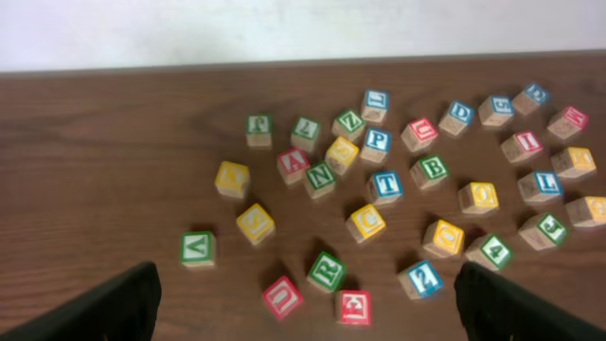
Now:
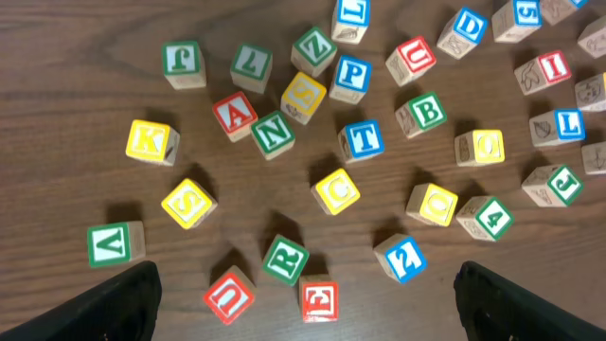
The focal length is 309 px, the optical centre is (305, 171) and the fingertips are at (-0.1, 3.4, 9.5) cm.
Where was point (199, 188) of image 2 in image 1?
[264, 211]
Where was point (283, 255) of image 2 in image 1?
[325, 266]
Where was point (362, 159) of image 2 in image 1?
[385, 202]
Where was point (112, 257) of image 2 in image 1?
[196, 256]
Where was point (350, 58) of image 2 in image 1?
[375, 129]
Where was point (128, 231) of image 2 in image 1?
[210, 238]
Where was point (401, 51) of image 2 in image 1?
[412, 126]
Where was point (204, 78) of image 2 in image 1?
[271, 140]
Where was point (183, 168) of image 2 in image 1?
[249, 200]
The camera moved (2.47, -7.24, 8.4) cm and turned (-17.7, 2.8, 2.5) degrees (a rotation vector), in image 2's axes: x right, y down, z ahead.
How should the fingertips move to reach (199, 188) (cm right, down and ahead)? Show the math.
In image 1: (264, 211)
Lens distortion: small
Corrected for the turn = (264, 211) rotated by (17.7, -2.8, -2.5) degrees = (248, 117)
Shift in y = 117 - 188 = -71 px
Pixels from centre = 117 - 171 = -54 px
Depth = (focal length * move down - pixels from centre * move ahead) / shift = (309 * (-7.24) - (-54) * 8.4) / (-71) = (-2237.16 - (-453.6)) / (-71) = -1783.56 / (-71) = 25.1 cm
Right of the camera = (x - centre x) * depth / focal length = (199 - 305) * 25.1 / 309 = -8.6 cm
Down from the camera = (y - centre y) * depth / focal length = (188 - 171) * 25.1 / 309 = 1.4 cm
Offset = (right, down, depth) - fingertips = (-8.6, 1.4, 25.1) - (-0.1, 3.4, 9.5) = (-8.5, -2.0, 15.6) cm
Between the fingers? no
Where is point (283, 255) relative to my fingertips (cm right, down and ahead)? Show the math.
In image 1: (325, 266)
Lens distortion: small
Corrected for the turn = (325, 266) rotated by (17.7, -2.8, -2.5) degrees = (311, 167)
Shift in y = 167 - 255 = -88 px
Pixels from centre = 167 - 171 = -4 px
Depth = (focal length * move down - pixels from centre * move ahead) / shift = (309 * (-7.24) - (-4) * 8.4) / (-88) = (-2237.16 - (-33.6)) / (-88) = -2203.56 / (-88) = 25.0 cm
Right of the camera = (x - centre x) * depth / focal length = (283 - 305) * 25.0 / 309 = -1.8 cm
Down from the camera = (y - centre y) * depth / focal length = (255 - 171) * 25.0 / 309 = 6.8 cm
Offset = (right, down, depth) - fingertips = (-1.8, 6.8, 25.0) - (-0.1, 3.4, 9.5) = (-1.7, 3.4, 15.5) cm
Between the fingers? no
